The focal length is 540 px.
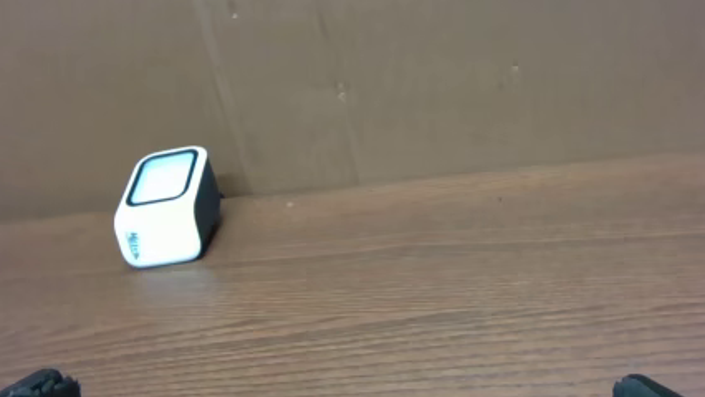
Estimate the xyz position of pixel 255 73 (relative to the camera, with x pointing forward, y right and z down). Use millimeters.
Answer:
(634, -114, -147)

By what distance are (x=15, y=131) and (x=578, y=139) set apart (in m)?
0.75

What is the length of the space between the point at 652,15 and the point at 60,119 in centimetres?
72.5

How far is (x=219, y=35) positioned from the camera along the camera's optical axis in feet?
2.04

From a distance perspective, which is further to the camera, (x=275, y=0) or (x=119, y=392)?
(x=275, y=0)

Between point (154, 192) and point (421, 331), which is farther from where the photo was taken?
point (154, 192)

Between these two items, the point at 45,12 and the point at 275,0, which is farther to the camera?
the point at 45,12

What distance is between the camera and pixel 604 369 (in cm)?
32.6

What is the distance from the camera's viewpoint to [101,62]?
674mm

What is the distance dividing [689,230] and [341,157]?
1.226ft

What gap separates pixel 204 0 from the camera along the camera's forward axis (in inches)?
23.86

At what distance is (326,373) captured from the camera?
1.228 ft

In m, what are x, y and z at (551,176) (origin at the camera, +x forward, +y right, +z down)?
(0.580, 0.216, -0.024)

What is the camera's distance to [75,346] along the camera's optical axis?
0.47 metres

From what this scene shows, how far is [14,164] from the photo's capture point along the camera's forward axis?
2.587ft

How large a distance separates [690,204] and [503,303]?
21.3cm

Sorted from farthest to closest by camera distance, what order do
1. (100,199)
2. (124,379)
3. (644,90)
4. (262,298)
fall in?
(100,199) → (644,90) → (262,298) → (124,379)

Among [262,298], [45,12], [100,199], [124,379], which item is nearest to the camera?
[124,379]

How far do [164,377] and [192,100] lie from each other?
1.229 feet

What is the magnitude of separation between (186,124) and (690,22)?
57.2 centimetres

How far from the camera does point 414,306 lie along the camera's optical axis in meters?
0.42

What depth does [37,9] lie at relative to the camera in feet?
2.17

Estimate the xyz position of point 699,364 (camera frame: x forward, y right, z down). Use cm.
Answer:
(31.4, 20.6, 9.9)
